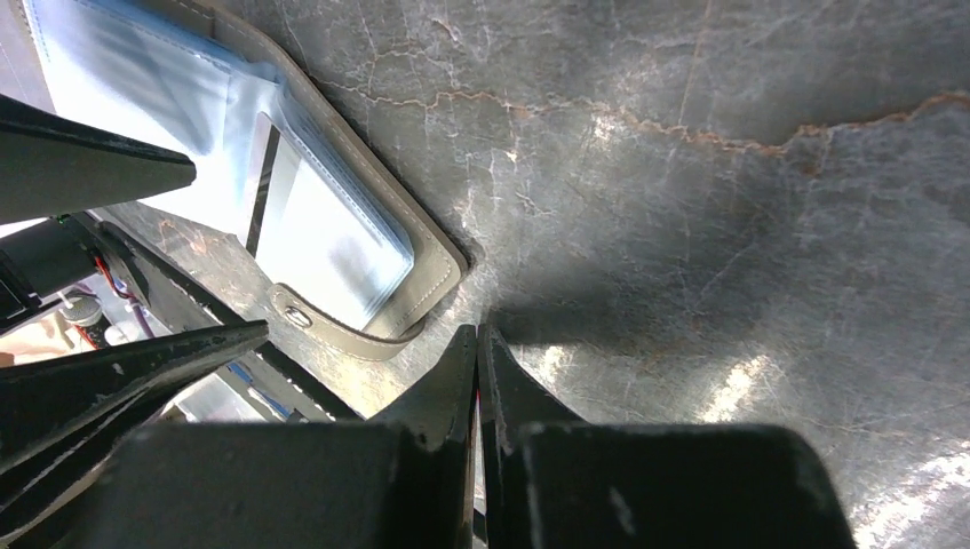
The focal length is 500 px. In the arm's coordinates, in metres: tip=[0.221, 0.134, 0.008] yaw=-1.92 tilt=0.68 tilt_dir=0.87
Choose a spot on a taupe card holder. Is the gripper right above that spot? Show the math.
Taupe card holder: at (372, 343)
Spot straight below the gripper: (486, 326)
Error right in the image ≈ -0.033 m
Error up in the image ≈ -0.012 m
Image right, in the arm's axes = (cos(yaw), sin(yaw)) = (cos(-1.92), sin(-1.92)) = (-0.342, -0.940)
Image up, in the arm's axes = (-sin(yaw), cos(yaw)) = (0.940, -0.342)
Move = error right * image right + error up * image up = -0.033 * (-0.342, -0.940) + (-0.012) * (0.940, -0.342) = (0.000, 0.035) m
New position = tip + move = (0.221, 0.134) + (0.000, 0.035) = (0.221, 0.169) m
Length of the move = sqrt(0.000^2 + 0.035^2) = 0.035 m
Lined up (within 0.02 m)? 0.035 >= 0.02, so no
